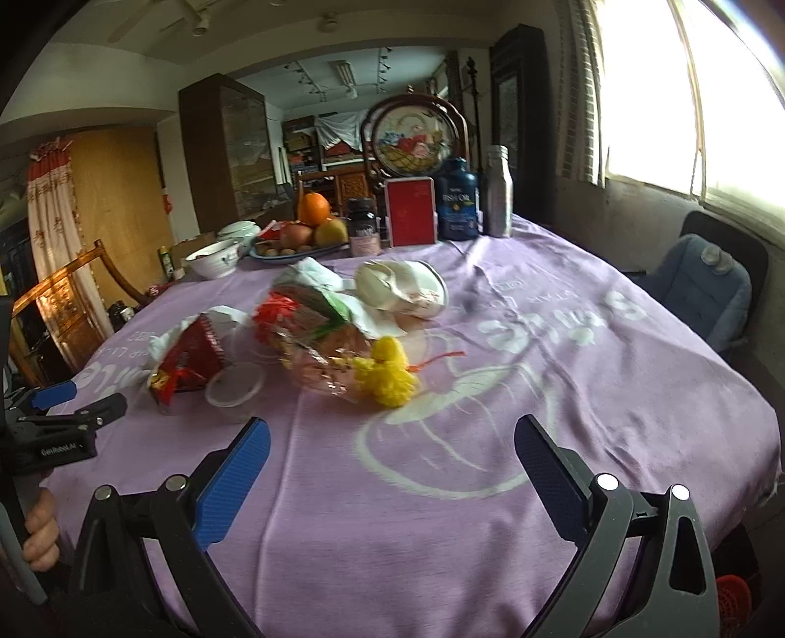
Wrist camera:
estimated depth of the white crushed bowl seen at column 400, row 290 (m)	0.30
